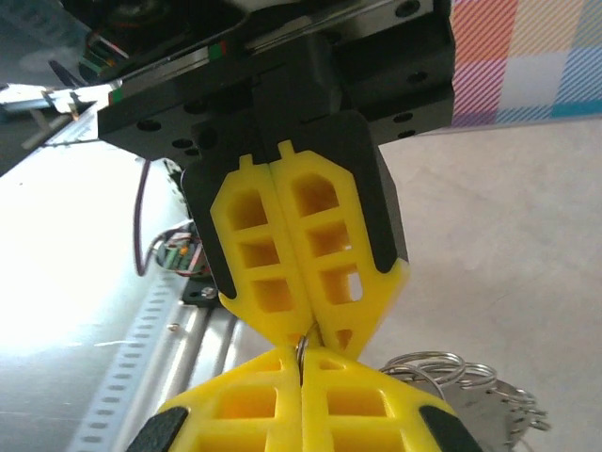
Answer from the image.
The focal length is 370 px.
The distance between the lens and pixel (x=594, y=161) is 46.5 cm.
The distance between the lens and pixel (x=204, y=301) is 38.9 cm.
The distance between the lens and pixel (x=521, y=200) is 43.4 cm.
